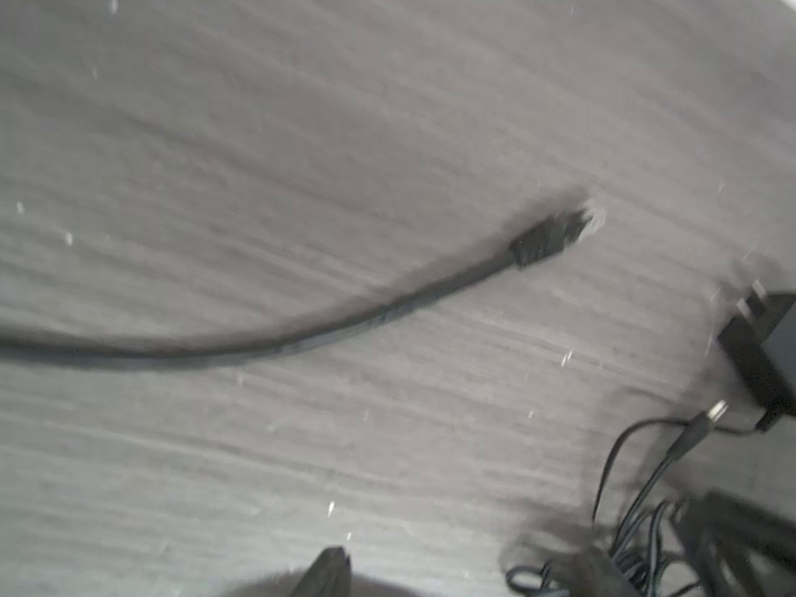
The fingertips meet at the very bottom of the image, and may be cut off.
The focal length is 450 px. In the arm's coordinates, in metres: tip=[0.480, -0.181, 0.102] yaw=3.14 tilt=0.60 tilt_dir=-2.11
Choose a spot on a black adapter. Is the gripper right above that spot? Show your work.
Black adapter: at (775, 343)
Where the gripper would land: (380, 472)
Error right in the image ~ 0.177 m
Error up in the image ~ 0.045 m
Image right, in the arm's axes = (cos(yaw), sin(yaw)) = (cos(3.14), sin(3.14)) = (-1.000, 0.002)
Image up, in the arm's axes = (-sin(yaw), cos(yaw)) = (-0.002, -1.000)
Move = error right * image right + error up * image up = 0.177 * (-1.000, 0.002) + 0.045 * (-0.002, -1.000) = (-0.177, -0.045) m
Goal = tip + move = (0.480, -0.181) + (-0.177, -0.045) = (0.303, -0.226) m
Length of the move = sqrt((-0.177)**2 + (-0.045)**2) = 0.183 m
Lined up (within 0.02 m)? 0.183 >= 0.02, so no
